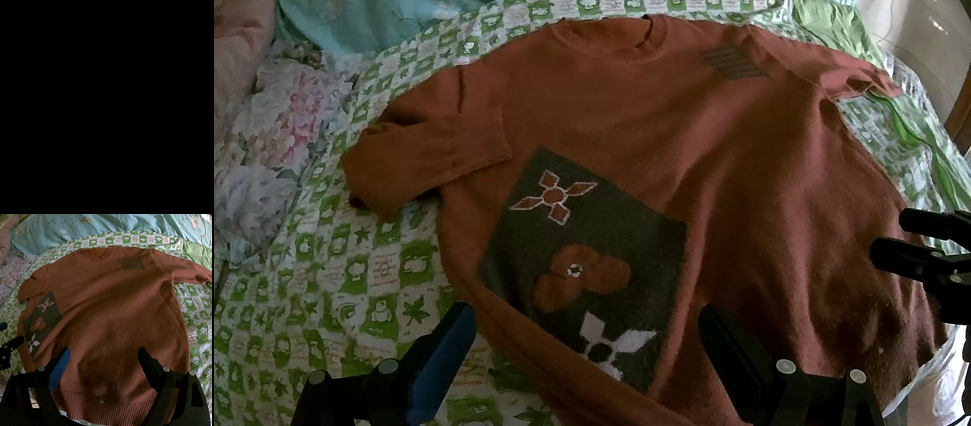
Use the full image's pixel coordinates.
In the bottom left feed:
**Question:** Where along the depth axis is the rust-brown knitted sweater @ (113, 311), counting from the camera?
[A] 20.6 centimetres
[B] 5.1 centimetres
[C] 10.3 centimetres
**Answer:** A

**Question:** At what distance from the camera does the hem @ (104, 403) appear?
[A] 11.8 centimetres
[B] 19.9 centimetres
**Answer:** A

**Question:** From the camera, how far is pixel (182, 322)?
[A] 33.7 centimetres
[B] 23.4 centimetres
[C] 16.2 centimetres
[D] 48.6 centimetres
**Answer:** C

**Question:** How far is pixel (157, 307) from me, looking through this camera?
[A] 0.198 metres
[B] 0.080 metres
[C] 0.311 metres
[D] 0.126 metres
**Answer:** A

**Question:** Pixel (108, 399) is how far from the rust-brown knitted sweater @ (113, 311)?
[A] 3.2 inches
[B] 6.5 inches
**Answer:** B

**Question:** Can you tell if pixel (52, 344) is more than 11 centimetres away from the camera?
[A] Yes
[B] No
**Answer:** A

